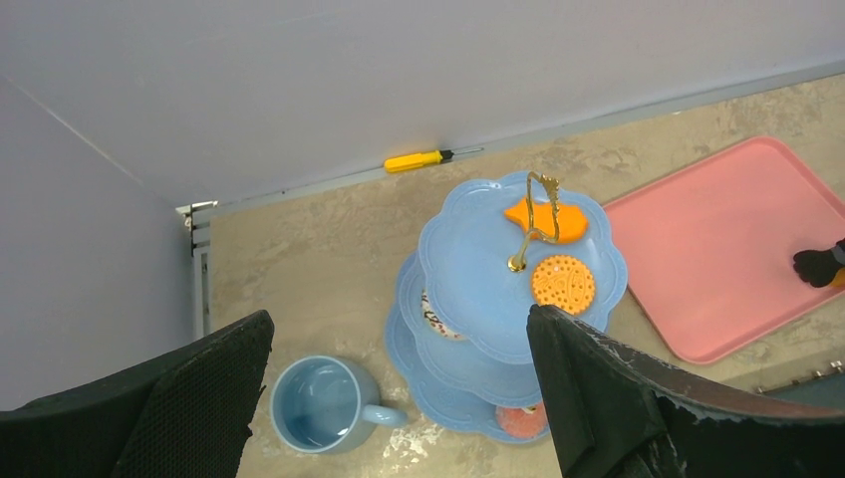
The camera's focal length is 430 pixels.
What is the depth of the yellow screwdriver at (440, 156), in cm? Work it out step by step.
Actual size: about 14.7 cm
Endpoints: (384, 167), (483, 148)
Apparent size = sqrt((483 - 384)^2 + (167 - 148)^2) = 101 px
Distance = focal length * actual size / apparent size = 430 * 14.7 / 101 = 62.6 cm
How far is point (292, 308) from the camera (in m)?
0.542
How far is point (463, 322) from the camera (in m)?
0.313
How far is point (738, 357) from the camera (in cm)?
48.8
